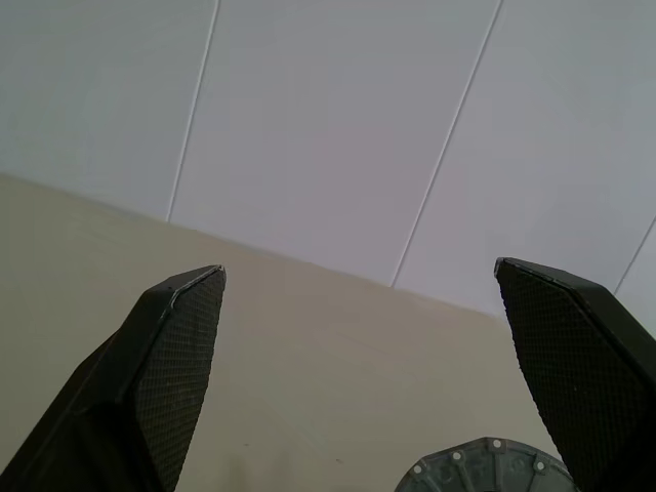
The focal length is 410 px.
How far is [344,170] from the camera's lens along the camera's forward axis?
0.618 metres

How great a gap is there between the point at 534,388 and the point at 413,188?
1.862 feet

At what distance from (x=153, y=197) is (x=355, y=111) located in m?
0.329

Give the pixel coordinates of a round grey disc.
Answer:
(483,467)

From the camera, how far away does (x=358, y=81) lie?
57.7 cm

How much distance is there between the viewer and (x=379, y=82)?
0.579 metres

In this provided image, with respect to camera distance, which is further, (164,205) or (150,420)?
(164,205)

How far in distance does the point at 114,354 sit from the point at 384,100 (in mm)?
587

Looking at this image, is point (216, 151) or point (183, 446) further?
point (216, 151)

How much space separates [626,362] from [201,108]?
601mm

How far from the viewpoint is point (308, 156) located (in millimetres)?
607

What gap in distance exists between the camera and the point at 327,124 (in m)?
0.595

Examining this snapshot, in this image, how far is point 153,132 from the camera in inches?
22.98

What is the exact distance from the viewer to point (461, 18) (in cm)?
55.3

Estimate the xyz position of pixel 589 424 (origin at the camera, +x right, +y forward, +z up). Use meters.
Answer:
(0.045, 0.067, -0.030)

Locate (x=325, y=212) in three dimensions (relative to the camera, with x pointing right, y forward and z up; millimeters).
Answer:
(5, 636, 52)

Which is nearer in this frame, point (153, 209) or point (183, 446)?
point (183, 446)

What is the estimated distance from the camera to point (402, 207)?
0.640 meters
